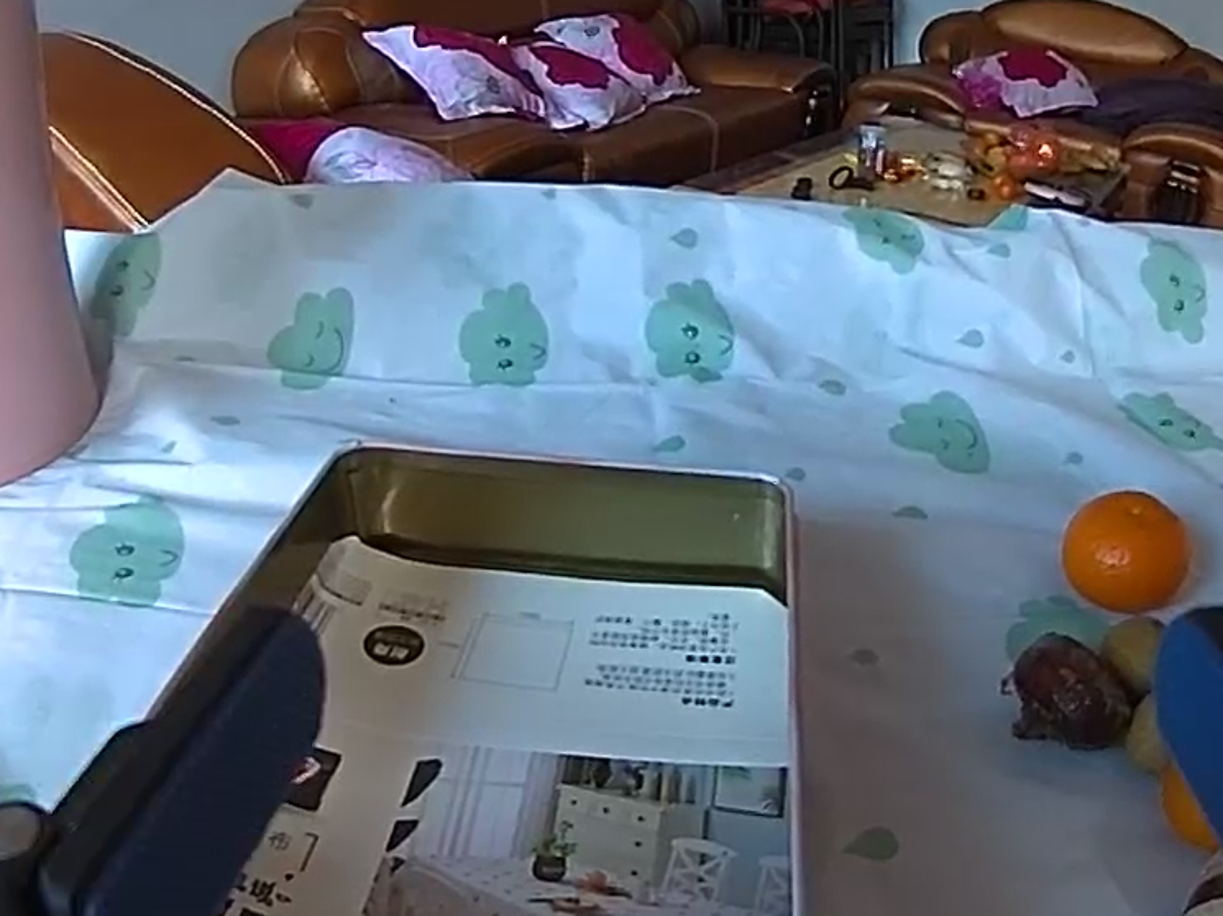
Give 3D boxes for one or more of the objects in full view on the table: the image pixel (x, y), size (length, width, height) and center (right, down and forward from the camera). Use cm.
dark dried fruit: [1067, 693], [3.6, 2.4, 2.8], [12.7, 7.6, 25.9] cm

